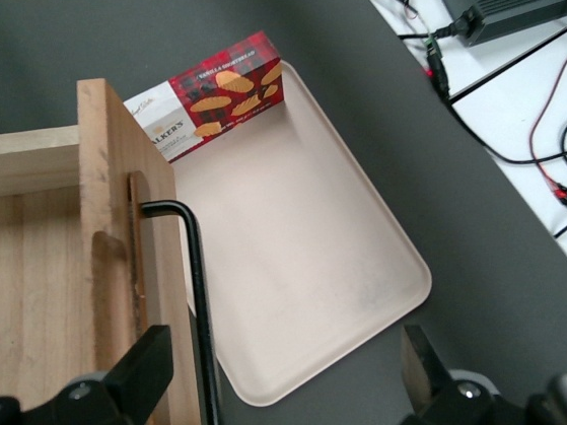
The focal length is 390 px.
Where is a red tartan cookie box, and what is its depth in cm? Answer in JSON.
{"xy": [221, 86], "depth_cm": 43.1}
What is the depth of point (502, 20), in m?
0.555
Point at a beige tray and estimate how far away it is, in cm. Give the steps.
Pixel: (311, 258)
Edges: (206, 143), (347, 352)
Apparent size = √((347 − 206)² + (352 − 143)²) = 252 px
Actual size ≈ 31.9 cm
Distance from the camera = focal length × actual size ÷ apparent size = 390 × 31.9 ÷ 252 = 49.4 cm
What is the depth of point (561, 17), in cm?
59.9
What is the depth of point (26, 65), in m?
0.541
